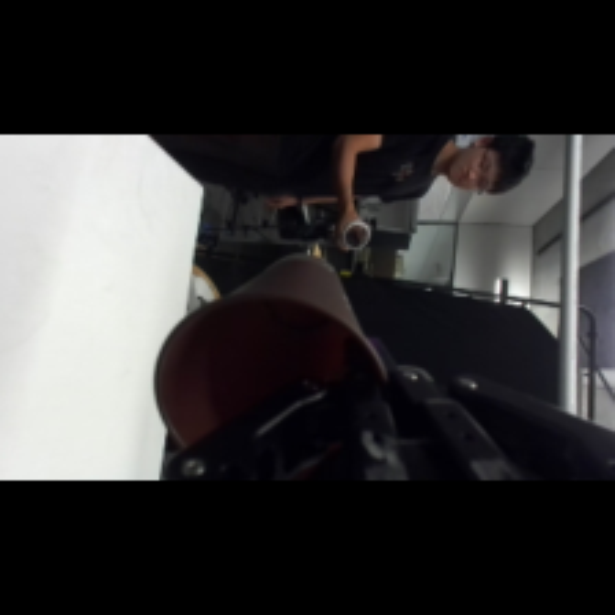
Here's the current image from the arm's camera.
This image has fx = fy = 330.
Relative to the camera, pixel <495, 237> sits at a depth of 151.9 inches.
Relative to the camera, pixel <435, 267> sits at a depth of 145.4 inches.
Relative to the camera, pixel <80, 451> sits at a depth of 17.1 inches.
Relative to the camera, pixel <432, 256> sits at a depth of 146.9 inches.
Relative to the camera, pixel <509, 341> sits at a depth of 44.6 inches.
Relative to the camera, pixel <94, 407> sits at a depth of 17.7 inches.
